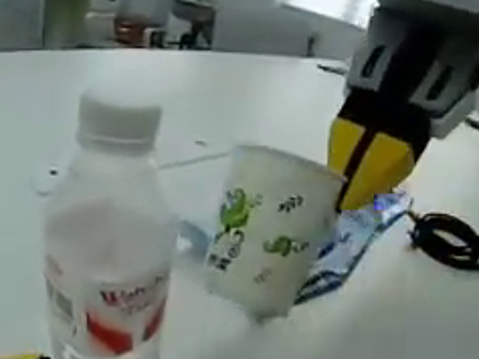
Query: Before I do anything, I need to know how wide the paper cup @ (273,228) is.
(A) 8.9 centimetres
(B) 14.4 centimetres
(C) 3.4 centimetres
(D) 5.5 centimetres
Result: D
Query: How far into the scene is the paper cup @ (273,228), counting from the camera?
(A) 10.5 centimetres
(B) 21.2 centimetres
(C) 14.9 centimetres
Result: B
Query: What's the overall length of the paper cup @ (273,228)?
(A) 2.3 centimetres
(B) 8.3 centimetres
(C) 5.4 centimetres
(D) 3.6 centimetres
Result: B
